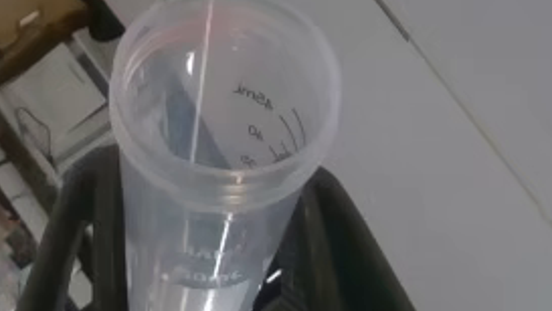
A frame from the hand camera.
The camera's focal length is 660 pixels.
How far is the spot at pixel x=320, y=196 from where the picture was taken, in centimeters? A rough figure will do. 11
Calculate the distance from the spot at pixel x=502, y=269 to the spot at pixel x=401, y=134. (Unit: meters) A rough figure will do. 0.11
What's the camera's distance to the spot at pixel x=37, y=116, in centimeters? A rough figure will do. 234
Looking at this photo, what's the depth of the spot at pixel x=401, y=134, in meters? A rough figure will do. 0.48
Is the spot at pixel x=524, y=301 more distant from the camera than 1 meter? No
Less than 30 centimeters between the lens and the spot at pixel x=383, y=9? No
